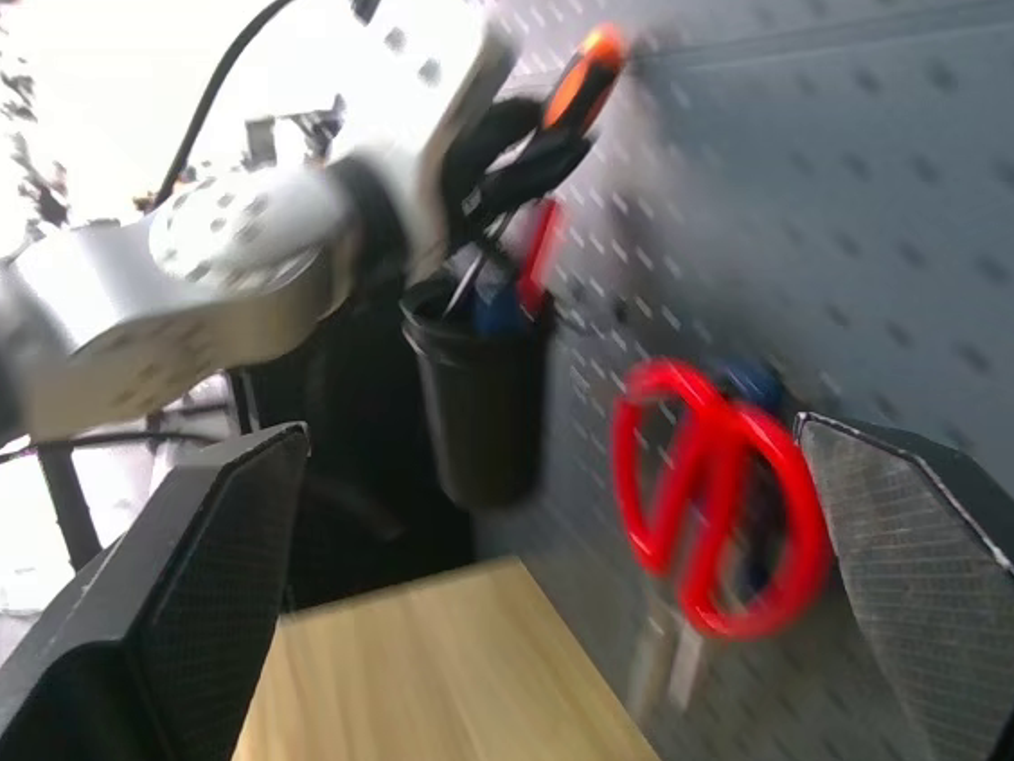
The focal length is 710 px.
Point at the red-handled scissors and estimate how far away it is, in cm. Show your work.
Pixel: (720, 432)
Edge pixels: (679, 364), (757, 637)
Apparent size = √((757 − 679)² + (637 − 364)²) = 284 px
Actual size ≈ 10.4 cm
Distance = focal length × actual size ÷ apparent size = 710 × 10.4 ÷ 284 = 26.0 cm
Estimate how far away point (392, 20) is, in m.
0.231
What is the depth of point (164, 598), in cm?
6.5
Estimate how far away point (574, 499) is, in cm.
48.5
